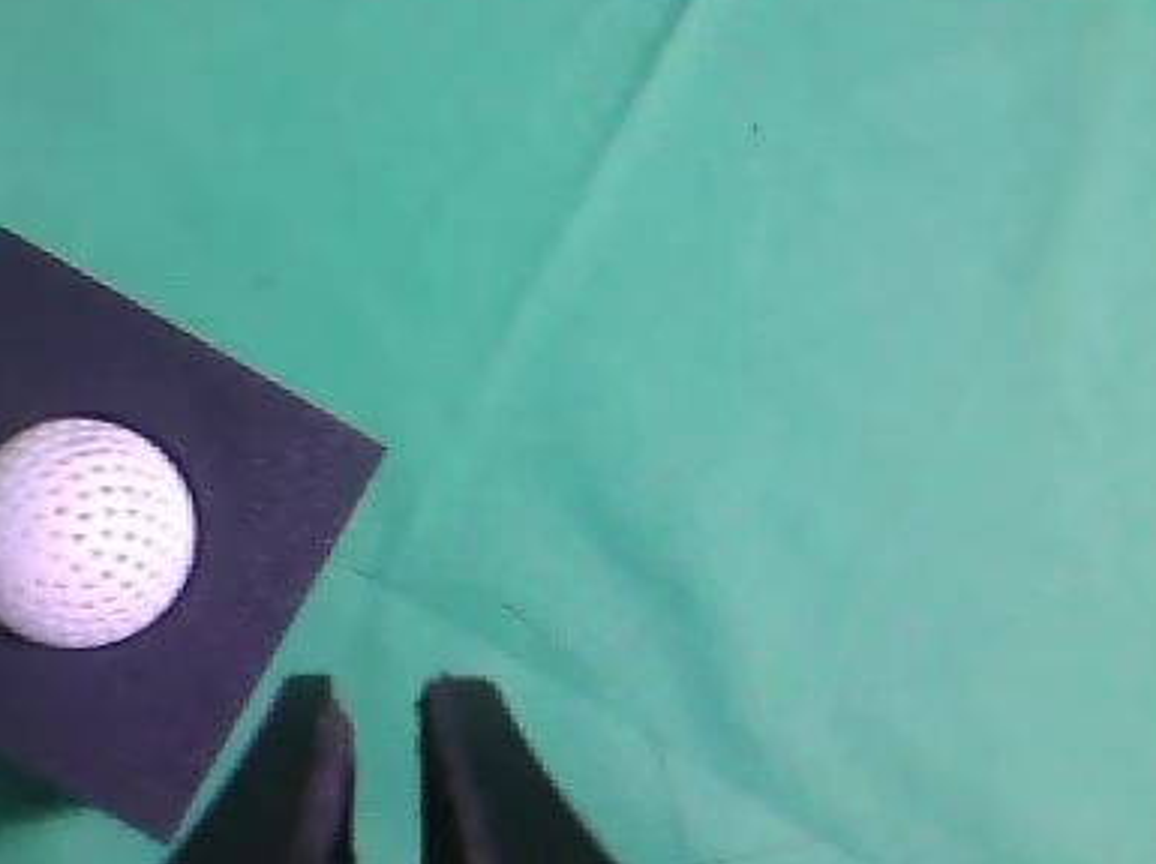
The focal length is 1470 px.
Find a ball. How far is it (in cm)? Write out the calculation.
Location: (73, 532)
Edge pixels: (76, 418), (76, 649)
Span in pixels = 649 − 418 = 231 px
Real span ≈ 4.1 cm
Depth = focal length × real span / span in pixels = 1470 × 4.1 / 231 = 26.1 cm
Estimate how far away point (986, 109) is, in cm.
37.2
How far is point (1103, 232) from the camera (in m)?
0.370
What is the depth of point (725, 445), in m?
0.359
